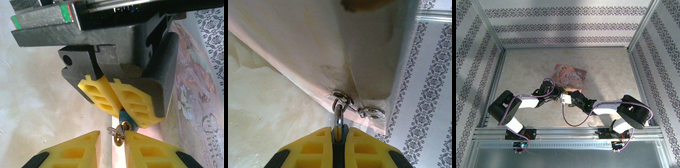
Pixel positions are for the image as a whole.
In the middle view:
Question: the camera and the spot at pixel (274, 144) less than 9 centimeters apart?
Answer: Nope

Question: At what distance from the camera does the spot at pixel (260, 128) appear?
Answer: Estimated at 11.4 centimeters.

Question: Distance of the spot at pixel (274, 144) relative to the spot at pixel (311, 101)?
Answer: Around 6.0 centimeters.

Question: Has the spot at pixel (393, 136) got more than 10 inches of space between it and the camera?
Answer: Yep

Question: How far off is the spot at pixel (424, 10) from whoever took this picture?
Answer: That's 63.8 centimeters.

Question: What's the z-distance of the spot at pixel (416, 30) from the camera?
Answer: Somewhere near 67.1 centimeters.

